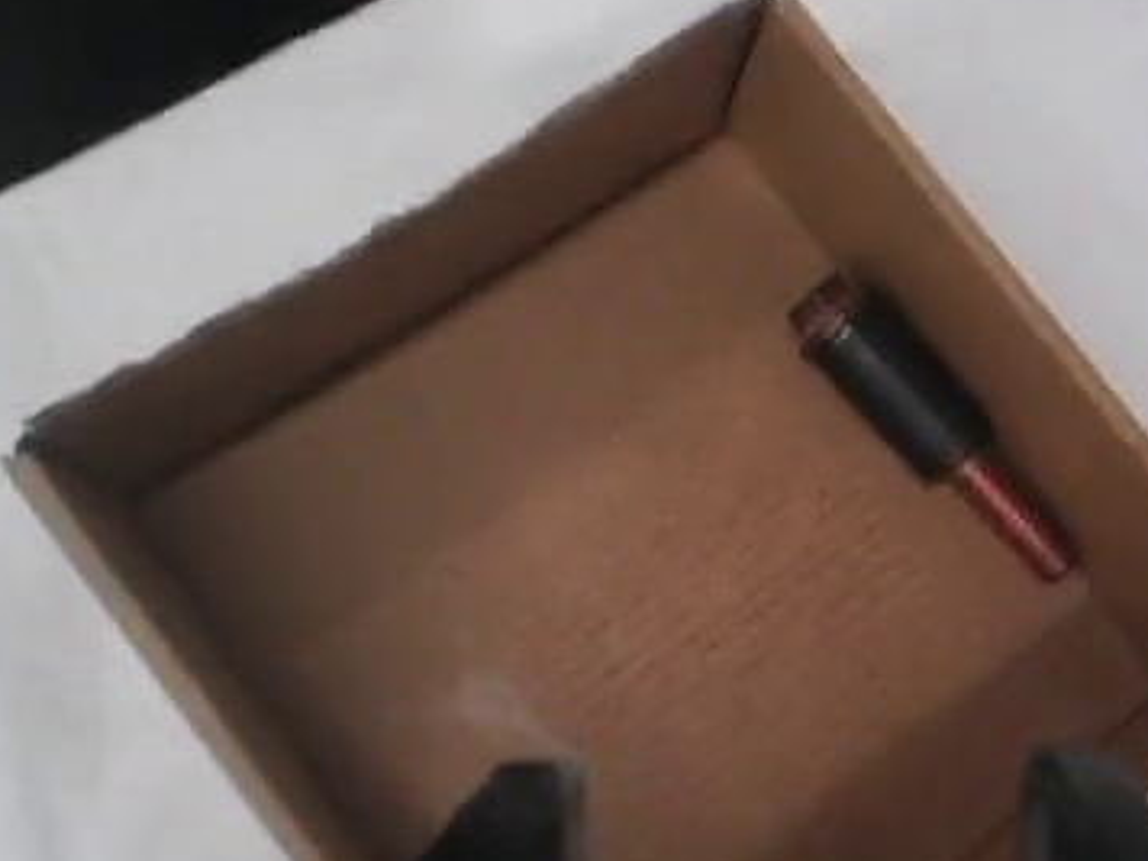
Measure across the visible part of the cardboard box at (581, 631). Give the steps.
Actual size ≈ 14.4 cm
Endpoints: (298, 860), (1018, 279)
Size in pixels = √((1018 − 298)² + (860 − 279)²) = 925 px
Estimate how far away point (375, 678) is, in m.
0.285
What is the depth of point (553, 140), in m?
0.268
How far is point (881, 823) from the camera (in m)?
0.294
